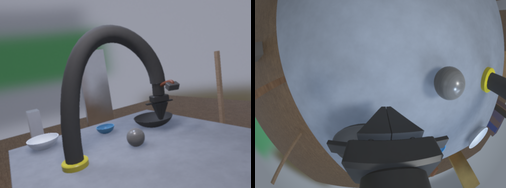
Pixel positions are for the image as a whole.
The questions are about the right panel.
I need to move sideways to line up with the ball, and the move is 4.4in to the right.
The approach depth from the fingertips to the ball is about 0.3in.
